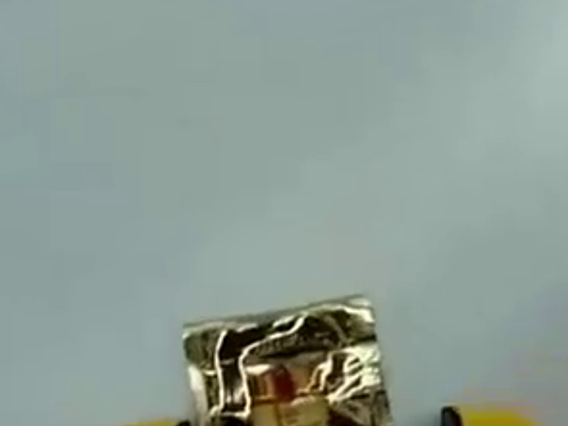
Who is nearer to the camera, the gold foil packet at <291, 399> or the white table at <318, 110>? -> The gold foil packet.
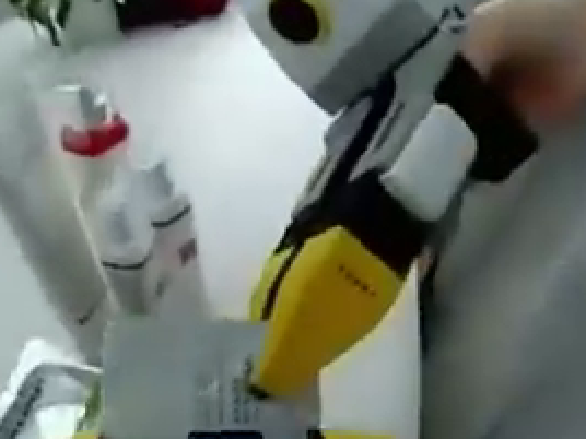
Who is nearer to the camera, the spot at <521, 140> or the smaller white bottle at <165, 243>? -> The spot at <521, 140>.
